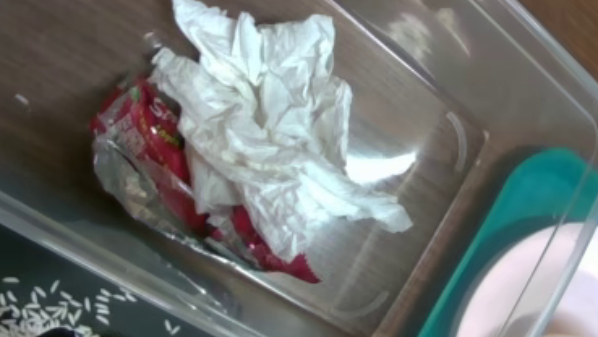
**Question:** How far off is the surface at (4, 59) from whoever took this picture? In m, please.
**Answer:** 0.263m

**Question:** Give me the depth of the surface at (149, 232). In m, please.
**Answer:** 0.279m

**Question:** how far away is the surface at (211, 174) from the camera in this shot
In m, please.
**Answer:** 0.262m

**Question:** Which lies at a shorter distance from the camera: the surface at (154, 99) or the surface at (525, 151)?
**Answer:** The surface at (154, 99)

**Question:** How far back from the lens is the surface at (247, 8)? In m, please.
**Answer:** 0.297m

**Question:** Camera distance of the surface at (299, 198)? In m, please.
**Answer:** 0.258m

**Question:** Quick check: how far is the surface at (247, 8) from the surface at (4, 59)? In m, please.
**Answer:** 0.124m

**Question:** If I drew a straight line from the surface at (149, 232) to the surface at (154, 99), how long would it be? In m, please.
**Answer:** 0.069m

